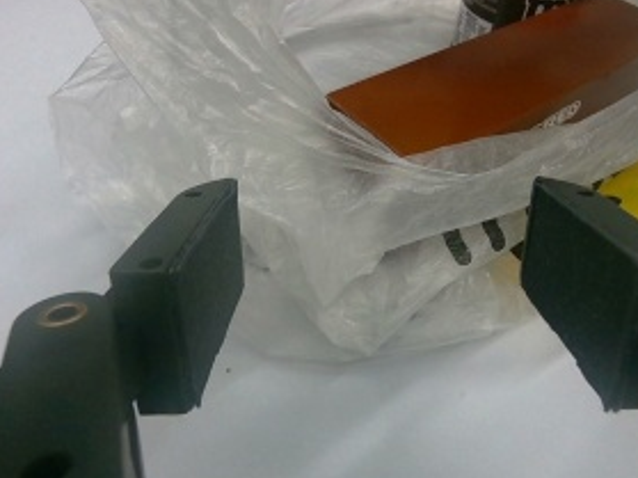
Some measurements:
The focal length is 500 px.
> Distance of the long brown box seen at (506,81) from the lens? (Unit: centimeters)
18.5cm
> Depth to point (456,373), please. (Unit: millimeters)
168mm
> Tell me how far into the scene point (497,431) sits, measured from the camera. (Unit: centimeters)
15.5cm
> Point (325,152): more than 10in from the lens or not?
no
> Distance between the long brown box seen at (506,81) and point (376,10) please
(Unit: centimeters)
17.1cm
